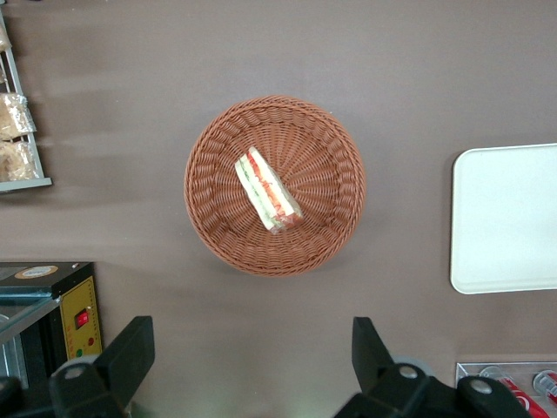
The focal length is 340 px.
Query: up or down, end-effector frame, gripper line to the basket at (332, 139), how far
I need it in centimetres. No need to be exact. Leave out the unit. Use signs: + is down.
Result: -11
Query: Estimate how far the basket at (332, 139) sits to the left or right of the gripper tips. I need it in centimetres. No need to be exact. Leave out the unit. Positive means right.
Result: 10
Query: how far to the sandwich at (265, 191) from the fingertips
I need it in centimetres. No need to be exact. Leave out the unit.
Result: 35
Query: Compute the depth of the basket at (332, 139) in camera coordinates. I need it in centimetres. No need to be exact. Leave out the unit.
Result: 55
